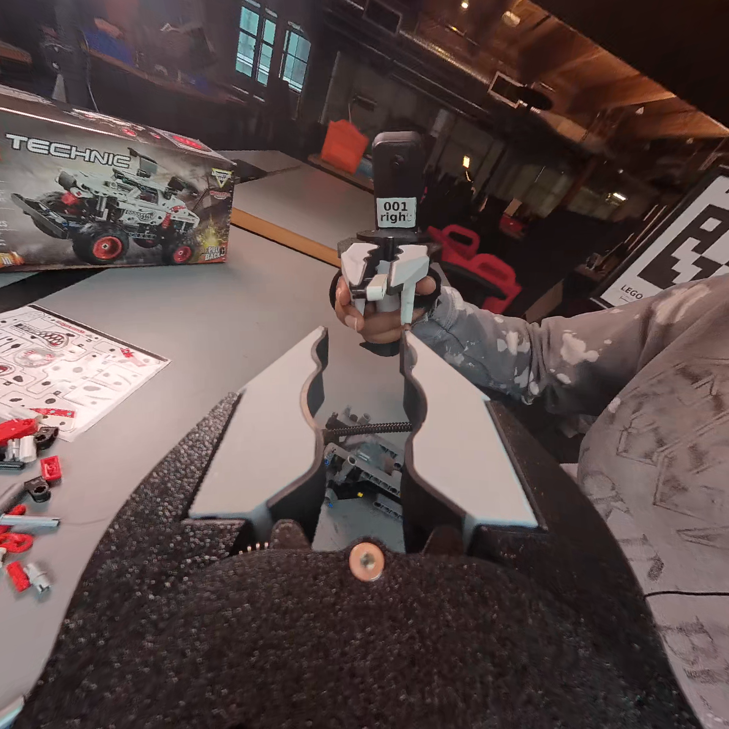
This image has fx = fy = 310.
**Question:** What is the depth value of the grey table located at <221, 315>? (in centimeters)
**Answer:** about 38.4 centimeters

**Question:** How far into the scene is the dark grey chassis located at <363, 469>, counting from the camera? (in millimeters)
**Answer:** about 229 millimeters

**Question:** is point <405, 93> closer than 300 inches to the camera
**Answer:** yes

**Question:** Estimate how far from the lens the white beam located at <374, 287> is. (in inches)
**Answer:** about 6.9 inches

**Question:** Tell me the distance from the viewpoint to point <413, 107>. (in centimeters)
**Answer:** about 426.5 centimeters

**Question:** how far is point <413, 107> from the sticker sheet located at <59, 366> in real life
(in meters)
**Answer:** about 5.462 meters

